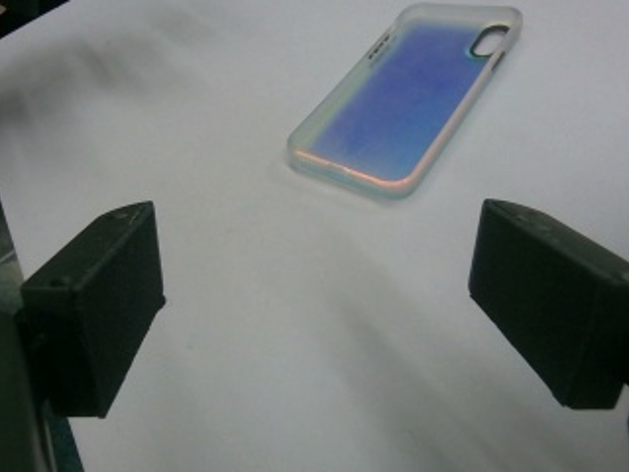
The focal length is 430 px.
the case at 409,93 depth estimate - 24 cm
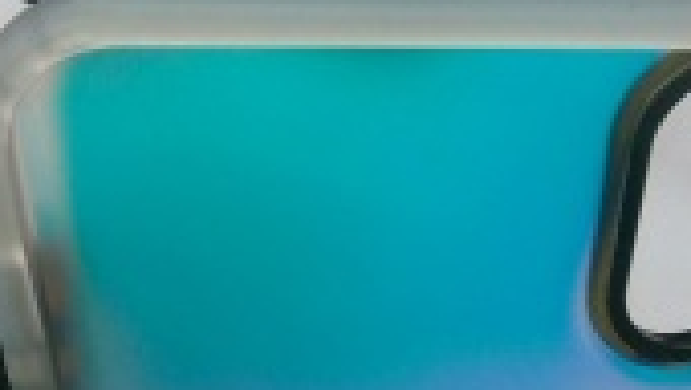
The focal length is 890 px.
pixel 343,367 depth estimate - 7 cm
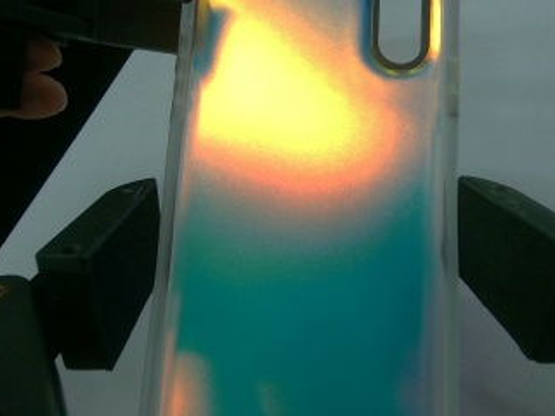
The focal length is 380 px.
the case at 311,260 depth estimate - 8 cm
